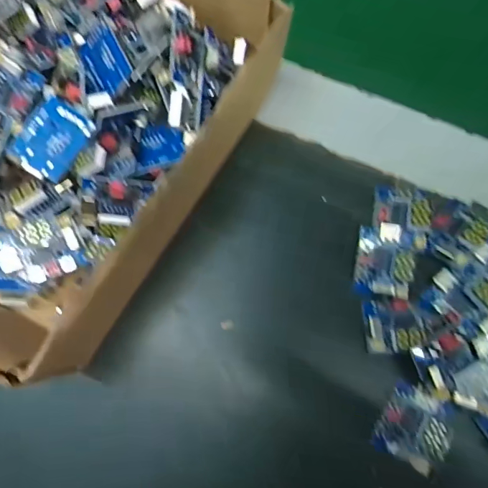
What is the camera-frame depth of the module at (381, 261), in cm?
16.6
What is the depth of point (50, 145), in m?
0.155
